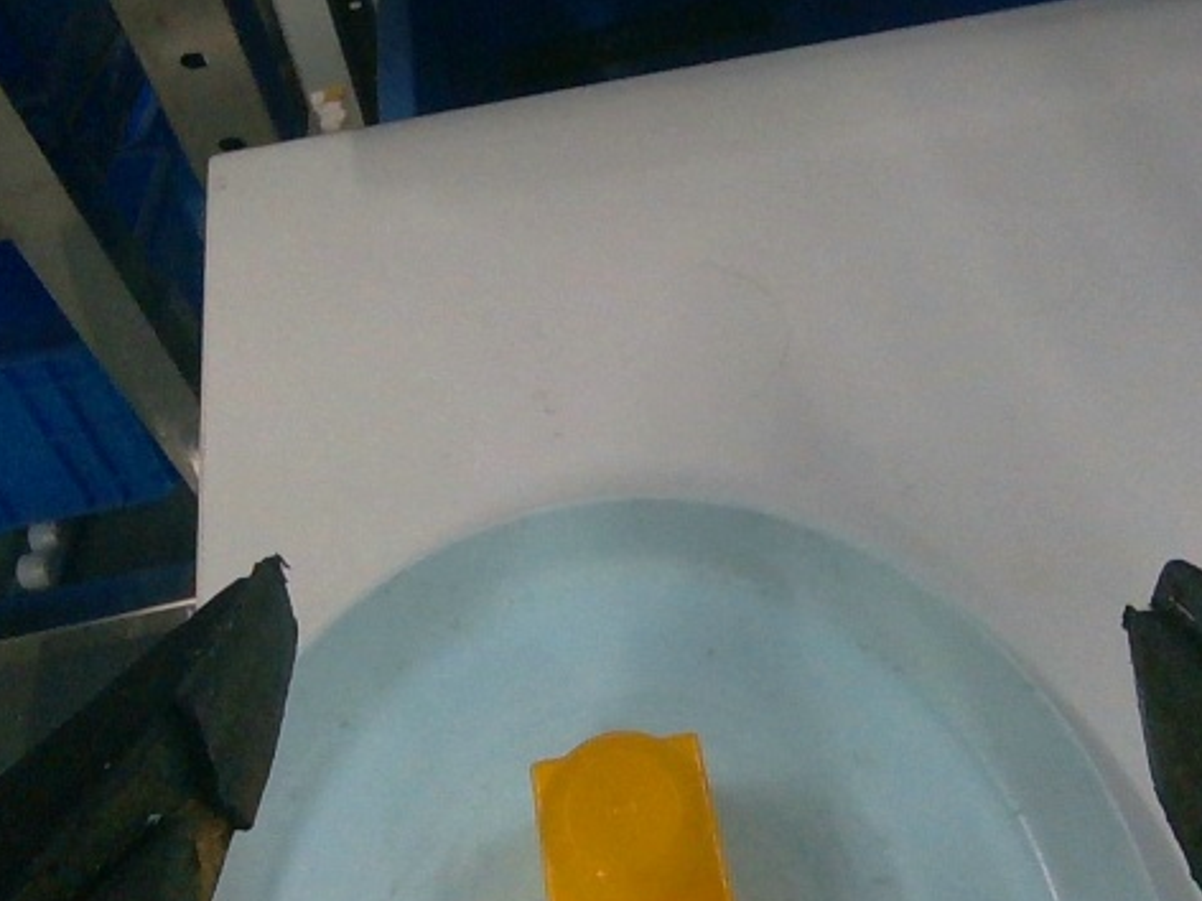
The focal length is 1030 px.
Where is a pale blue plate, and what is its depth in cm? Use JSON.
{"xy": [902, 642], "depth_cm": 21.9}
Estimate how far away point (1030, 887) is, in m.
0.193
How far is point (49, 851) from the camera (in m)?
0.065
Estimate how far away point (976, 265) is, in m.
0.302
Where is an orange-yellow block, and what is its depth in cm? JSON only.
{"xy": [640, 859], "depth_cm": 15.1}
